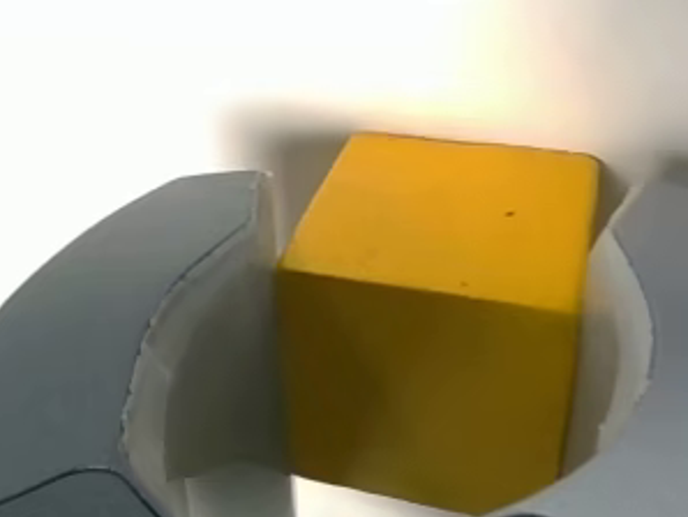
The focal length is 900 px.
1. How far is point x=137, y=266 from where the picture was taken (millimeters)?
98
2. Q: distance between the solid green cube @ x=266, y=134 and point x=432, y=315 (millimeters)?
not visible
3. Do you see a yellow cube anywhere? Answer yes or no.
yes
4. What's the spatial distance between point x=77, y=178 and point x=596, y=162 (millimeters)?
97
